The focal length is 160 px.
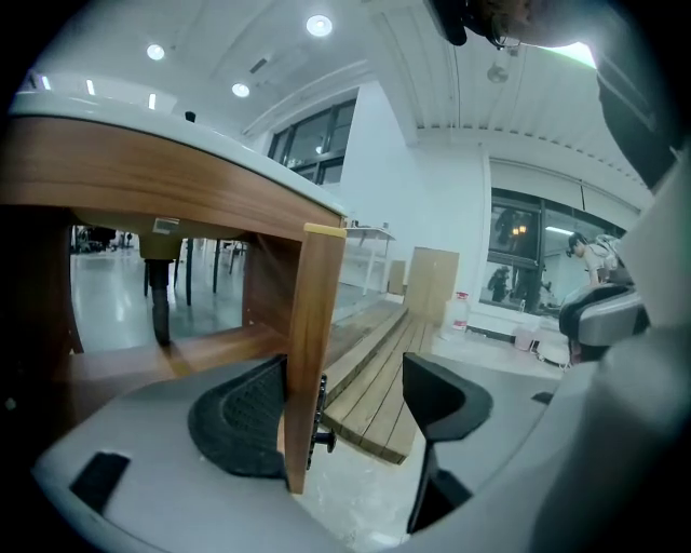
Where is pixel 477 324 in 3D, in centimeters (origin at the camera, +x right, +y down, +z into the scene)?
(170.5, 66.1, 173.9)

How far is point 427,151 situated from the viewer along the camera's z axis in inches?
79.53

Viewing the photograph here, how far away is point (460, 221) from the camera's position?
1.876 metres

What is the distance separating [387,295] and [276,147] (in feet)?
19.337

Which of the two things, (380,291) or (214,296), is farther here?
(380,291)

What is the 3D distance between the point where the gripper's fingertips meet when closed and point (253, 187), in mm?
208

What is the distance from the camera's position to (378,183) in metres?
2.431

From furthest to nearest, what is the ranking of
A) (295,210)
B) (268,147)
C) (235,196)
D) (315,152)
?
1. (268,147)
2. (315,152)
3. (295,210)
4. (235,196)

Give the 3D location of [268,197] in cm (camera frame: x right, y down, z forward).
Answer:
(-10.2, -10.0, 18.8)

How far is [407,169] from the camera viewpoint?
2191 mm

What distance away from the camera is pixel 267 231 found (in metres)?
0.199

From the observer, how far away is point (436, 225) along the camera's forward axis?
2.036 m

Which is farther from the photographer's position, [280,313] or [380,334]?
[380,334]

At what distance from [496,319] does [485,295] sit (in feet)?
1.184

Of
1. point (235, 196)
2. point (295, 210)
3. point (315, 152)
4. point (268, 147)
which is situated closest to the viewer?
point (235, 196)

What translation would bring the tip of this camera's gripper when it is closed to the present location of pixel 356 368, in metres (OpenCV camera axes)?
(0.038, 0.395, 0.594)

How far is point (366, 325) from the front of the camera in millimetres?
1165

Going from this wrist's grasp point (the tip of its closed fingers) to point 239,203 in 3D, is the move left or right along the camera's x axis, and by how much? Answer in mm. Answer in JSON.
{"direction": "left", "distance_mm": 132}

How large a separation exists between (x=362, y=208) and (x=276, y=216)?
260.0cm

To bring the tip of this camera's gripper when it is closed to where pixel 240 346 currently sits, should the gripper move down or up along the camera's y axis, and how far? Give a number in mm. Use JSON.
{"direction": "down", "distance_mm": 121}

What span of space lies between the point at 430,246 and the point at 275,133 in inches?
248.95

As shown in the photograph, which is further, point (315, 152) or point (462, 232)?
point (315, 152)

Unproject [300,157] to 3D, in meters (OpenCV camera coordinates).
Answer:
(-1.290, -3.254, 3.855)

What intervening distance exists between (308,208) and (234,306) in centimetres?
92.1

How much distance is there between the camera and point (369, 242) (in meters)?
2.332

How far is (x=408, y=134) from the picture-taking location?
1.910 metres

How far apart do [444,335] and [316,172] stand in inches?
155.72
